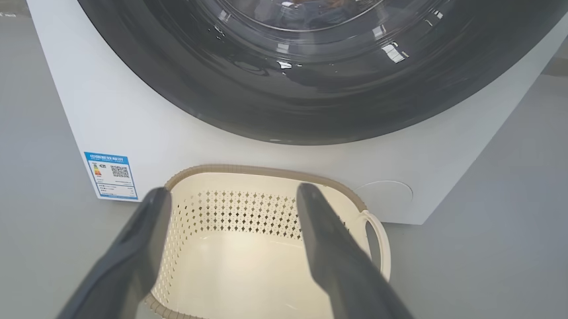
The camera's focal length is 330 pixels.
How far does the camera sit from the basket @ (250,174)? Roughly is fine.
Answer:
Around 47cm.
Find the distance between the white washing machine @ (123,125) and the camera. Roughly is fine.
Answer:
Around 42cm.
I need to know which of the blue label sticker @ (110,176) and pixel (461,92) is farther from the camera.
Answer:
The blue label sticker @ (110,176).
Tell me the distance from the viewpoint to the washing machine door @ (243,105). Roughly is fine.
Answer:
Around 36cm.
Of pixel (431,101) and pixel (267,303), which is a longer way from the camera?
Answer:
Pixel (267,303).
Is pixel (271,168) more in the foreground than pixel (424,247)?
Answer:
Yes.
